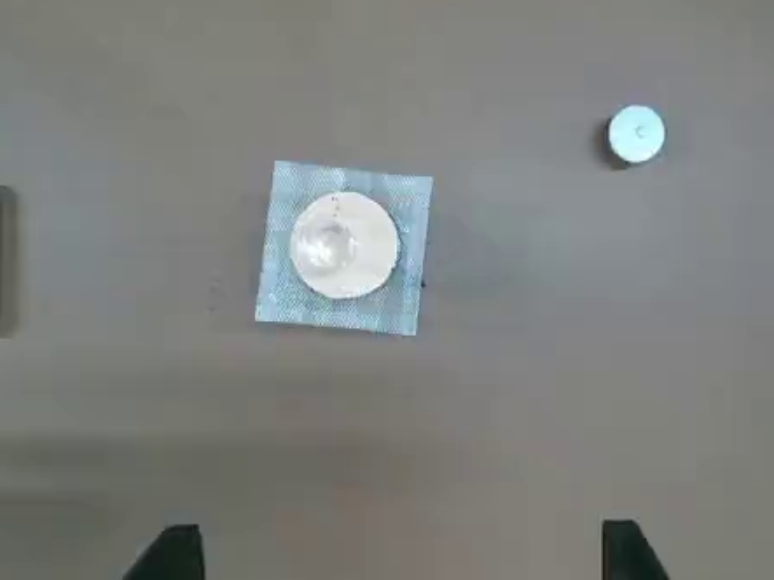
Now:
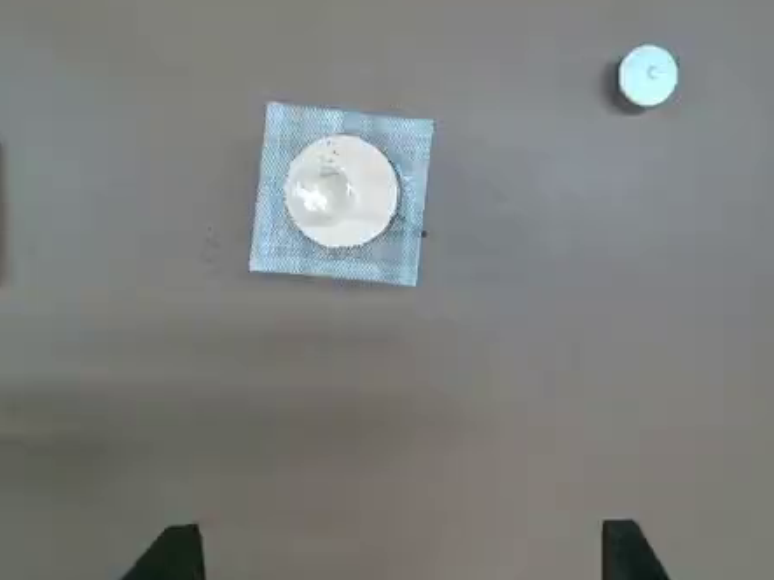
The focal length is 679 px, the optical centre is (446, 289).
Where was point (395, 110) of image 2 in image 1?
[394, 168]
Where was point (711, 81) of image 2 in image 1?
[697, 138]
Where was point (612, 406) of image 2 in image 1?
[607, 452]
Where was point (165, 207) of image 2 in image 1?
[173, 258]
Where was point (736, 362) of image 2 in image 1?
[728, 408]
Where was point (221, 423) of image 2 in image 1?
[223, 469]
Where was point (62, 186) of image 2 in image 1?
[74, 237]
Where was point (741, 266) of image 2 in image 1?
[730, 314]
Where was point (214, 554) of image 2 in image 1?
out of view
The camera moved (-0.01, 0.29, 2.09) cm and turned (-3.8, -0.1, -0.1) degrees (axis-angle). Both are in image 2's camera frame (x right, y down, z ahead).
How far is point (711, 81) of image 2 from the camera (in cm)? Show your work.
Same point in image 1: (697, 138)
Lens distortion: small
Corrected for the turn = (697, 138) rotated by (3.8, 0.1, 0.1) degrees = (703, 90)
Parallax in y = 90 - 81 = 9 px, too small to triangulate
Estimated depth ≈ 62.7 cm
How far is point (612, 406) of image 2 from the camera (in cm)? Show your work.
Same point in image 1: (607, 452)
Lens distortion: small
Corrected for the turn = (607, 452) rotated by (3.8, 0.1, 0.1) degrees = (606, 405)
Parallax in x = 606 - 612 = -6 px, too small to triangulate
Estimated depth ≈ 65.2 cm
